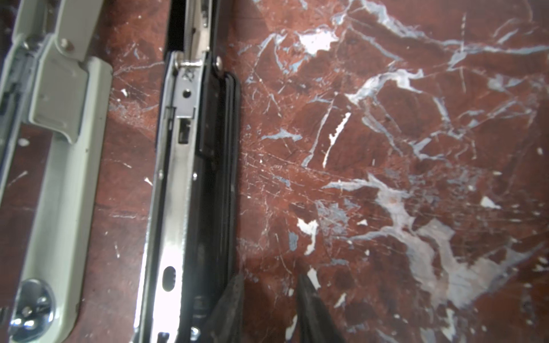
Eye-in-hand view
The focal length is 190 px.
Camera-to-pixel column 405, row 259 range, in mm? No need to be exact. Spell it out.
ninety-five millimetres
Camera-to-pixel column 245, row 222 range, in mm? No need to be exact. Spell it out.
one hundred four millimetres
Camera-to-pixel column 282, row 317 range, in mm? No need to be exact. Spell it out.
ninety-seven millimetres
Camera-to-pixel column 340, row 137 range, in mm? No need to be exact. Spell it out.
one hundred five millimetres
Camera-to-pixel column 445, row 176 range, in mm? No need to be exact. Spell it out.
ninety-nine millimetres
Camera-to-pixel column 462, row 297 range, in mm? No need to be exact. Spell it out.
ninety-one millimetres
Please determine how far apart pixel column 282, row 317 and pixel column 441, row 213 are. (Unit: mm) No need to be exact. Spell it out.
ninety-three millimetres
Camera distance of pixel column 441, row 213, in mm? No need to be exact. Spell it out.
ninety-seven millimetres
